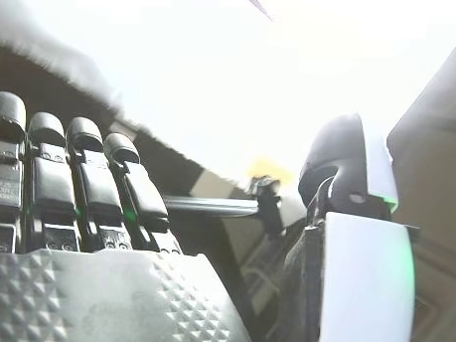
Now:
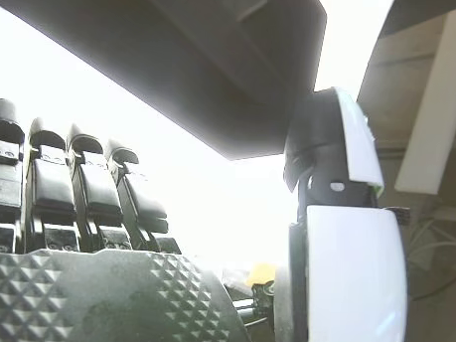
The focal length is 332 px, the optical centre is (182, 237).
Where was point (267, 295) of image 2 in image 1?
[260, 186]
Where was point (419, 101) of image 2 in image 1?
out of view
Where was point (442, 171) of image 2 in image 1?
out of view
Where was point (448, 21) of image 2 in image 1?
out of view
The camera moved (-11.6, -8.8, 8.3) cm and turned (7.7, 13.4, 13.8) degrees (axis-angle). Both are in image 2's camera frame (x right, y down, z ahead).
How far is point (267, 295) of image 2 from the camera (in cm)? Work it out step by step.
Same point in image 1: (260, 186)
Lens distortion: small
Without the rotation = (260, 186) rotated by (-7.7, -13.4, -13.8) degrees = (173, 224)
Disparity in x = 173 - 267 = -94 px
Pixels from centre = 173 - 182 = -9 px
Depth = (focal length · move right - pixels from centre · move ahead) / disparity = (332 · (-11.6) - (-9) · 8.3) / (-94) = (-3851.2 - (-74.7)) / (-94) = -3776.5 / (-94) = 40.2 cm
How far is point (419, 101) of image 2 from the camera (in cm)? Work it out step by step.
Same point in image 1: out of view, so can't triangulate
Estimated depth ≈ 193.2 cm
